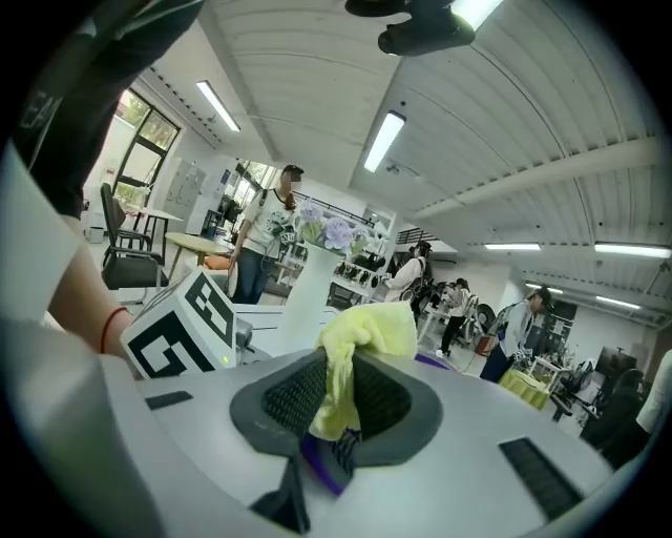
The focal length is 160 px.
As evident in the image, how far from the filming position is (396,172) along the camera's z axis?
6.746 ft

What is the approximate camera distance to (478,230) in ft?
9.258

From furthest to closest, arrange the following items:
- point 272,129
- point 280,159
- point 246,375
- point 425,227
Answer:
point 425,227, point 280,159, point 272,129, point 246,375

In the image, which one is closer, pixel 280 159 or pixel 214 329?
pixel 214 329

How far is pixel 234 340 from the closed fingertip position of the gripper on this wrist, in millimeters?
80

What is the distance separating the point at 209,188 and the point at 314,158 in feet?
9.806

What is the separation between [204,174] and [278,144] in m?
2.141

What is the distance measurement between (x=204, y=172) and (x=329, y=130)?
3319mm

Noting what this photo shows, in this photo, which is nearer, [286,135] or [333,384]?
[333,384]

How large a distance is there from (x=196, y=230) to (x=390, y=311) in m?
5.083

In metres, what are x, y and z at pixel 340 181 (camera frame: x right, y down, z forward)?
(0.022, -2.091, 3.424)

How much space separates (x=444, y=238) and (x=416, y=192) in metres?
1.730

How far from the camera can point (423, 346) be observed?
2.797 meters

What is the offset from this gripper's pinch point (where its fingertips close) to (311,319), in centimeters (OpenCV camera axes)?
(-5.4, 5.3, 22.3)

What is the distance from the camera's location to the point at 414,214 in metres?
3.627

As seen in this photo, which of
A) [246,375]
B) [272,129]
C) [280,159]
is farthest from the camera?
[280,159]

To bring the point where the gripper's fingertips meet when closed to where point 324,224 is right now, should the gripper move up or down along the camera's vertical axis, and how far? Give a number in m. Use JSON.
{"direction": "up", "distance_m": 0.144}

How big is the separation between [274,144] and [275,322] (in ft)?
12.658

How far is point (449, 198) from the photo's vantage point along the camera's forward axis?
8.123ft

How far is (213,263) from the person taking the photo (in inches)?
74.35

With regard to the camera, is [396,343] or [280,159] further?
[280,159]

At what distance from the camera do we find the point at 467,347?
338.4cm

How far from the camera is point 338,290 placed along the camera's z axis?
2792 mm

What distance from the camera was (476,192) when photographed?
74.07 inches

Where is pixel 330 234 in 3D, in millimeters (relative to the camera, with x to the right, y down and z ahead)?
(-18, -68, 298)

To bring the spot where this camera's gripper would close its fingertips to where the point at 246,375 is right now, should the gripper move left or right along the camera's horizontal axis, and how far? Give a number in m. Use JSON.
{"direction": "left", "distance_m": 0.036}

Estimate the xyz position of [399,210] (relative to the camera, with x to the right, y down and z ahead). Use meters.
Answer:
(1.476, -1.480, 3.647)
